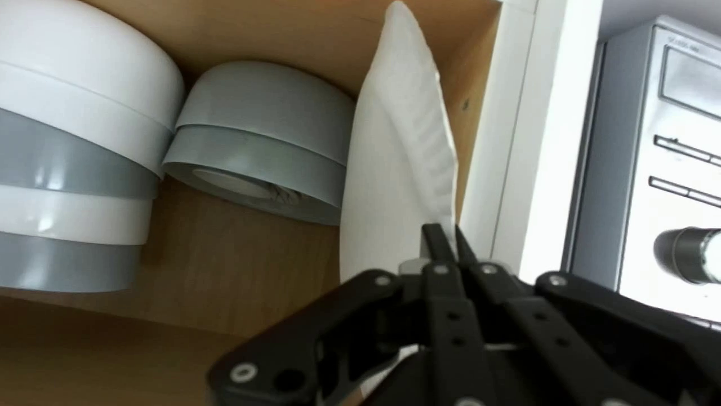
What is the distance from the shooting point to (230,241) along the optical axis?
48.7cm

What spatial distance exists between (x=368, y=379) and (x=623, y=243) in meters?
0.15

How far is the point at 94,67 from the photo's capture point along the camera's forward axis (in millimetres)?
290

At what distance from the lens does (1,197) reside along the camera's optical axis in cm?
26.2

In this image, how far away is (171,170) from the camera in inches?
14.16

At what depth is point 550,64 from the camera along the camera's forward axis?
184 millimetres

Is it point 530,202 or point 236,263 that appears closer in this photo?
point 530,202

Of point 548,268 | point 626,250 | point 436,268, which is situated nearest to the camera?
point 436,268

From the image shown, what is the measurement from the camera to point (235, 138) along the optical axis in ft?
1.02

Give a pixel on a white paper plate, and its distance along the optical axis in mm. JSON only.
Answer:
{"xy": [388, 186], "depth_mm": 204}

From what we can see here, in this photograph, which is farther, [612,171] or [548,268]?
[612,171]

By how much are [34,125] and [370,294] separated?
0.28m

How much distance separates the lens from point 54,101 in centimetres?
27.5

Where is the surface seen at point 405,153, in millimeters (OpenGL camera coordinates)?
(19, 23, -188)

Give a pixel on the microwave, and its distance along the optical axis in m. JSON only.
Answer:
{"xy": [670, 169], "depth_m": 0.205}

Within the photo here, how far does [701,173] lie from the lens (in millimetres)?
208

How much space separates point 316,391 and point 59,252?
276 millimetres

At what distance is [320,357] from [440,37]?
21.1 cm

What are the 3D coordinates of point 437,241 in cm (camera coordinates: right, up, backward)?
(2.6, -1.3, -14.8)
